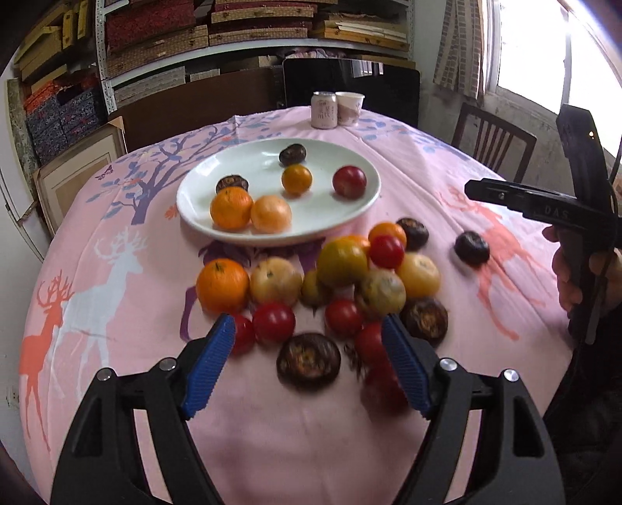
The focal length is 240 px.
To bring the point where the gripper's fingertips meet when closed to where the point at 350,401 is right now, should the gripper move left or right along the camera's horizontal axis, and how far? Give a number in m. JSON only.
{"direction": "right", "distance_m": 0.029}

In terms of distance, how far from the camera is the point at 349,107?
0.49 m

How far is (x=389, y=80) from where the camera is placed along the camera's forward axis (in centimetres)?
113.9

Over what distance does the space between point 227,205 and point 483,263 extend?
27.9 cm

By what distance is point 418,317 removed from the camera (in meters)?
0.16

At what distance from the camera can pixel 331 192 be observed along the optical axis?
11.88 inches

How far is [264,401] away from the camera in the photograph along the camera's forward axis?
140mm

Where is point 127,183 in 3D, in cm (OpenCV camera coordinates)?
(-37.1, -15.1, 37.4)

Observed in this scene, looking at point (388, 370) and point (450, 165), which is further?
point (450, 165)

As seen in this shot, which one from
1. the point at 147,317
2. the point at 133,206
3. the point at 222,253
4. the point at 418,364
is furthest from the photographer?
the point at 133,206

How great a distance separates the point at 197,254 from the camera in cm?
23.6

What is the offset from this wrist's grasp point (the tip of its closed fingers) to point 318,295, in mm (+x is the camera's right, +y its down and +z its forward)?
(9, -4, 54)

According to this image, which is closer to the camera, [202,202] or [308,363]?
[308,363]

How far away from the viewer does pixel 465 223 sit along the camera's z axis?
26.7cm

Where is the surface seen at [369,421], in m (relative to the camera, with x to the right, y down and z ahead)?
(0.041, 0.109, 0.127)

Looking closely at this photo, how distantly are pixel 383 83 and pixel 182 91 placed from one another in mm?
1158

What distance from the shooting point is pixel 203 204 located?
279 mm

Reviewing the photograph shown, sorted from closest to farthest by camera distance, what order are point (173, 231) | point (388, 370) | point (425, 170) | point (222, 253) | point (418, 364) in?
point (418, 364) < point (388, 370) < point (222, 253) < point (173, 231) < point (425, 170)

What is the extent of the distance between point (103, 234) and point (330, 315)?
34.3 cm

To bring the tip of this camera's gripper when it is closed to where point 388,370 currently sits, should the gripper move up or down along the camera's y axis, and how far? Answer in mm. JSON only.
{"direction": "down", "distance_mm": 34}

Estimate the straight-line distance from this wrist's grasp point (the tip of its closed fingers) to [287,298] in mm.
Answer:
51

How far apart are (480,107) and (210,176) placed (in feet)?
5.20

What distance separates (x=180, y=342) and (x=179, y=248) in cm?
11.6

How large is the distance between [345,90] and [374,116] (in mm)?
752

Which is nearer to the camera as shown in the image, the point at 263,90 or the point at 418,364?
the point at 418,364

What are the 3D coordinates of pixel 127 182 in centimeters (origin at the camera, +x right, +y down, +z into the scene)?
(-37.4, -15.2, 37.7)

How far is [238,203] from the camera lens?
22.8 centimetres
